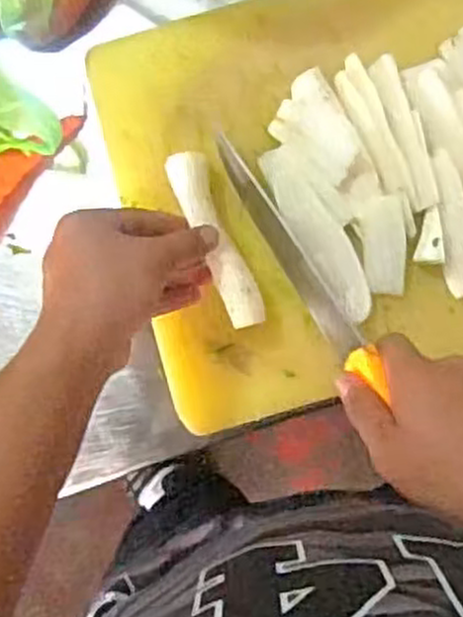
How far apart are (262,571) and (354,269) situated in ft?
0.851

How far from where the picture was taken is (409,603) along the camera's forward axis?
12.16 inches

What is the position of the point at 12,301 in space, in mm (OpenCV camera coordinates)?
(-170, -7, 602)

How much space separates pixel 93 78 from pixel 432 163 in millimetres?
254

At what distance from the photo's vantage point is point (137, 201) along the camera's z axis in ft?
1.882

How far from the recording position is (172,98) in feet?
1.885

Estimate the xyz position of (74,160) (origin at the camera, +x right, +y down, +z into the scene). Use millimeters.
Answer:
(-129, -123, 631)

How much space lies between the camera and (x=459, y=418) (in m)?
0.444

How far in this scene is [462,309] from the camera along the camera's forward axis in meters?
0.566

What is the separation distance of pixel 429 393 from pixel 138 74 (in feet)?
1.022

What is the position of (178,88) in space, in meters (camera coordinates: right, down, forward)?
(-0.040, -0.167, 0.574)

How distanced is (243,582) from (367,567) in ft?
0.173

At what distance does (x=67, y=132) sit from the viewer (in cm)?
58.3

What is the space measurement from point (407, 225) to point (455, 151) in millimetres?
61

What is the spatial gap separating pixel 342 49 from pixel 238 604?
0.398m

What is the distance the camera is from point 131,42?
56.3 cm

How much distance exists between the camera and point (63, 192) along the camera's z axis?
62.6cm

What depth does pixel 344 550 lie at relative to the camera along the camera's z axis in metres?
0.361
